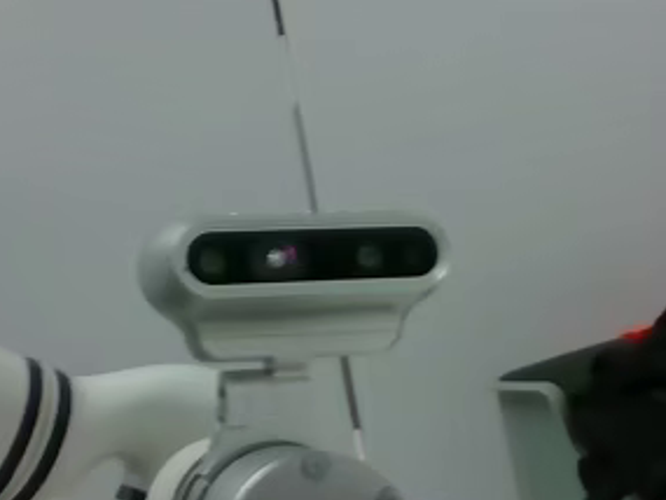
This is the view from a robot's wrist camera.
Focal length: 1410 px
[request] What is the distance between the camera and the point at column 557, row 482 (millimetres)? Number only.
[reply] 609
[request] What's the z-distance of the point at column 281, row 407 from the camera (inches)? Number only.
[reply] 21
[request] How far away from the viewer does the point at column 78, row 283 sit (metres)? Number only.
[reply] 0.80
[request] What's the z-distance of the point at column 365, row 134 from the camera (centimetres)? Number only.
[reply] 82
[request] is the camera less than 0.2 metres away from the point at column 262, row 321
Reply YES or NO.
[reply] NO
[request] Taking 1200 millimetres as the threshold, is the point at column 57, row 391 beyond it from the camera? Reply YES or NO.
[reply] NO
